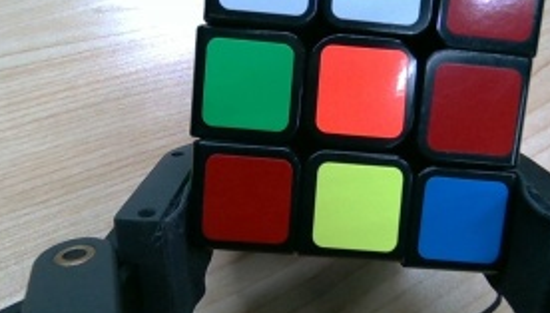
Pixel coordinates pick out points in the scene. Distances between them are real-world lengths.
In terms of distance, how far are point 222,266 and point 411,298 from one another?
0.169ft

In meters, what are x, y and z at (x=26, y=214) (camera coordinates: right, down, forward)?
(-0.070, 0.016, 0.124)

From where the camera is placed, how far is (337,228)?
0.08m

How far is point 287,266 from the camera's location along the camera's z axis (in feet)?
0.39

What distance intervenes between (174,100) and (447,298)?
10.5 centimetres

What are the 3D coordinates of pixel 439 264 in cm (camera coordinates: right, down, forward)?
(3.0, 2.0, 7.7)

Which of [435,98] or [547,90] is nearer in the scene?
[435,98]

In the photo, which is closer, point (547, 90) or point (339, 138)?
point (339, 138)

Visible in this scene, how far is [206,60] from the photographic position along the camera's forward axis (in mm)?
76

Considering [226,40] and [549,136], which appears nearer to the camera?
[226,40]

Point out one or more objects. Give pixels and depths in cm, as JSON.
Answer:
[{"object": "cube", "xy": [365, 90], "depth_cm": 7.4}]

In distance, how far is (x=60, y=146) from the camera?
13.8 cm

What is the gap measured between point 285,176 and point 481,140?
0.04 m

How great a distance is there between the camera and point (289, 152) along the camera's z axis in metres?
0.08

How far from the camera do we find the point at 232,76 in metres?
0.08

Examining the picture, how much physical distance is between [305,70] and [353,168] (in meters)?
0.02

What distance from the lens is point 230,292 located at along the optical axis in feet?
0.37

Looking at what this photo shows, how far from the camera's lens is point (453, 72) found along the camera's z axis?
0.07 meters
